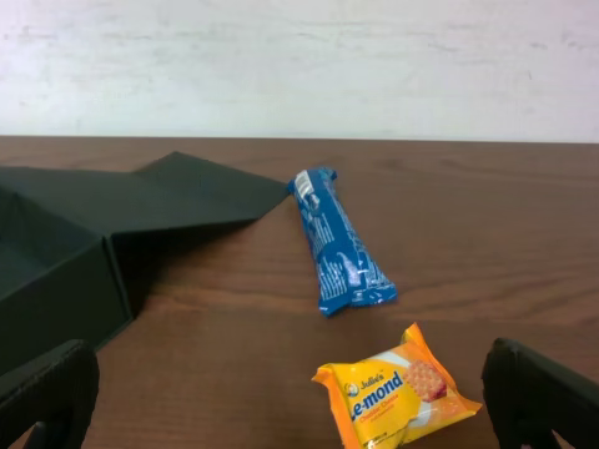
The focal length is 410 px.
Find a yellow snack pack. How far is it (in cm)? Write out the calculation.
Position in the image: (397, 399)
Opposite edges: (334, 419), (444, 369)
Apparent span = sqrt((444 - 334)^2 + (419 - 369)^2) = 121 px
Real span: about 7.5 cm
Distance = focal length * real span / apparent span = 410 * 7.5 / 121 = 25.4 cm
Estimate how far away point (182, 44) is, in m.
0.557
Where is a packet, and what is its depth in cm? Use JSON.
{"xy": [353, 282], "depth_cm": 30.0}
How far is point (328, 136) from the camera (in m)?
0.611
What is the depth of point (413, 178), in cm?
49.4
